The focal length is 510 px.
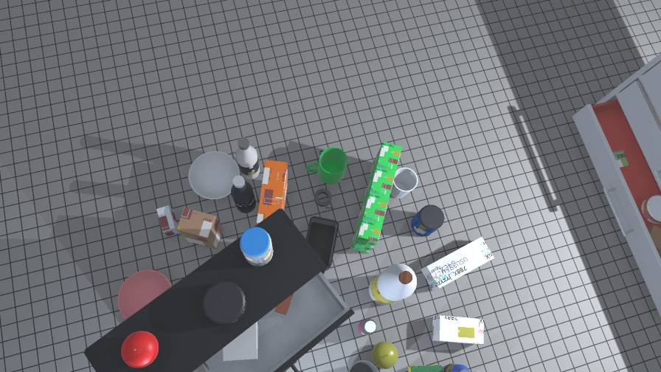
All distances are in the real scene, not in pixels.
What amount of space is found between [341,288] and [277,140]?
1.641 ft

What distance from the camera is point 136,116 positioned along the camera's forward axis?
161.1 centimetres

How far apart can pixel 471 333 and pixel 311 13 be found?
1.151m

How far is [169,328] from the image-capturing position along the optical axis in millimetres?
1044

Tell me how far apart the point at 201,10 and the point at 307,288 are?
1074 mm

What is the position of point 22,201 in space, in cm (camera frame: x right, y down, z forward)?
(-90.4, 4.7, 150.9)

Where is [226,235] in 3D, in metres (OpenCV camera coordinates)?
(-0.307, 0.148, 1.524)

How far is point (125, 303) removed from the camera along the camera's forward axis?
1433 millimetres

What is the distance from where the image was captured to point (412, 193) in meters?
1.604

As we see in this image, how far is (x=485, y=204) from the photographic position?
1612 millimetres

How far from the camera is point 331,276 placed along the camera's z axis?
4.961 ft

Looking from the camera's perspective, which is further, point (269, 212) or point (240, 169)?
point (240, 169)

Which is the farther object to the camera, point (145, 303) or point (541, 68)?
point (541, 68)

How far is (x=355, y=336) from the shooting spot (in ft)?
4.815

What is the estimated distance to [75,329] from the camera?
55.85 inches

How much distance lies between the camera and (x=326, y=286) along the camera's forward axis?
1139 millimetres

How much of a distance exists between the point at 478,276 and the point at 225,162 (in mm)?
838

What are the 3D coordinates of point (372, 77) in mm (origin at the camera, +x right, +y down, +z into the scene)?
(139, -362, 1712)

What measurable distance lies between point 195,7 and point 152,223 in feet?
2.456

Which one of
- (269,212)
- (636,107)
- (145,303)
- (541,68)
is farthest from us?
(541,68)

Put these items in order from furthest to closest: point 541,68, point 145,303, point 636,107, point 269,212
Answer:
point 541,68, point 636,107, point 145,303, point 269,212

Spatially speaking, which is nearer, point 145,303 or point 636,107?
point 145,303

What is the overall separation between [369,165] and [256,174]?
0.356m
